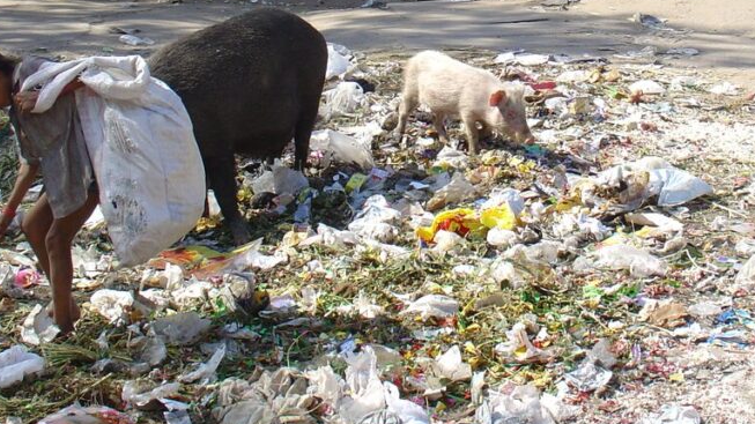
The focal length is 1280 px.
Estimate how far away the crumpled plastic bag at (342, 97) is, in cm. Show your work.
Edge pixels: (323, 100), (364, 100)
Real size ≈ 26.6 cm
Size in the image = 364 - 323 = 41 px
Distance from the camera = focal length × real size / size in the image = 1280 × 26.6 / 41 = 830.4 cm
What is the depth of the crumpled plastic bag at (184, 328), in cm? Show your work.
Edge pixels: (152, 330), (211, 321)
Real size ≈ 22.1 cm
Size in the image = √((211 - 152)² + (330 - 321)²) = 60 px
Distance from the camera = focal length × real size / size in the image = 1280 × 22.1 / 60 = 471.5 cm
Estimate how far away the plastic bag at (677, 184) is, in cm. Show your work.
Edge pixels: (649, 187), (712, 187)
Real size ≈ 31.1 cm
Size in the image = 712 - 649 = 63 px
Distance from the camera = focal length × real size / size in the image = 1280 × 31.1 / 63 = 631.9 cm
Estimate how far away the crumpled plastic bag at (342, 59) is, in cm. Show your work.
Edge pixels: (332, 42), (332, 80)
Real size ≈ 26.4 cm
Size in the image = 80 - 42 = 38 px
Distance from the camera = focal length × real size / size in the image = 1280 × 26.4 / 38 = 889.3 cm
